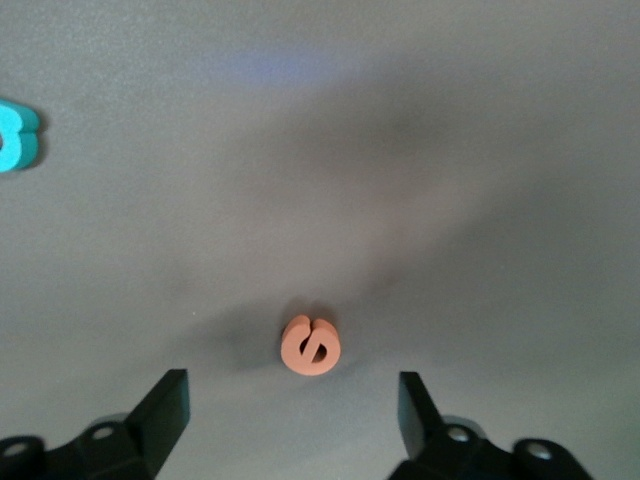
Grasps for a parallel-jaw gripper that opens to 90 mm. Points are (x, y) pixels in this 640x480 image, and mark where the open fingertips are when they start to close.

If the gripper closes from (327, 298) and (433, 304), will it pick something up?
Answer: No

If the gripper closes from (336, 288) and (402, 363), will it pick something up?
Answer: No

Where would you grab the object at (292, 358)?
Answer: [[258, 343], [361, 341]]

